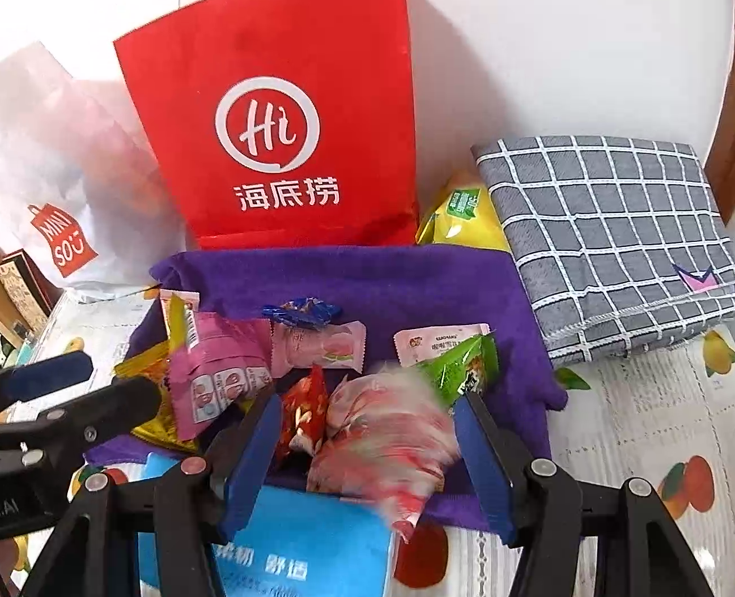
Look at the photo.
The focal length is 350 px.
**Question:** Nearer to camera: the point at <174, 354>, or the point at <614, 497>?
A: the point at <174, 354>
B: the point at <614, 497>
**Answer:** B

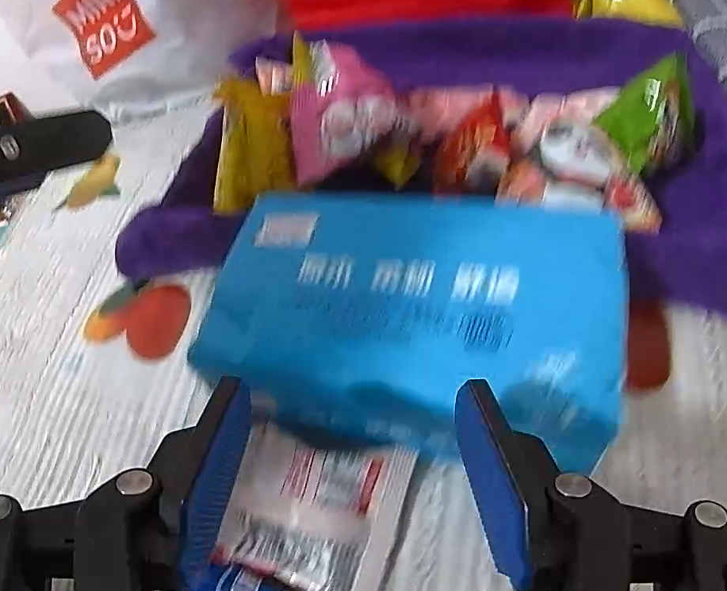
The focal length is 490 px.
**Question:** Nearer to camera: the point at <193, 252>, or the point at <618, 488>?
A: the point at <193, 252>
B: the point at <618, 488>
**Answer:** B

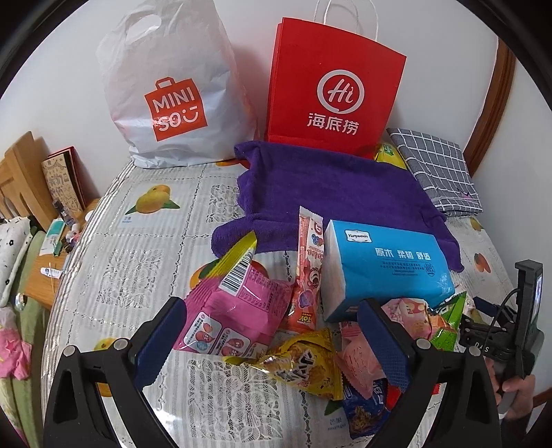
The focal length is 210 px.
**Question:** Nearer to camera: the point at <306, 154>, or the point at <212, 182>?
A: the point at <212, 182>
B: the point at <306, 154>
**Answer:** A

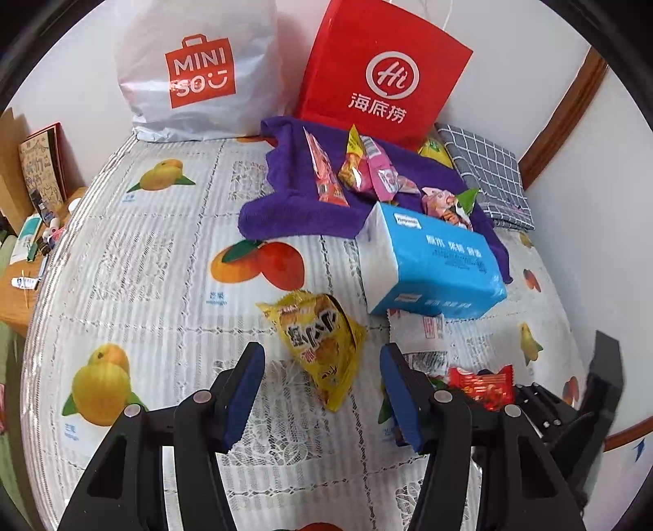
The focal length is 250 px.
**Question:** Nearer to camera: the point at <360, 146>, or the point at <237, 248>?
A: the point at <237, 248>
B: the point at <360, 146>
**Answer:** A

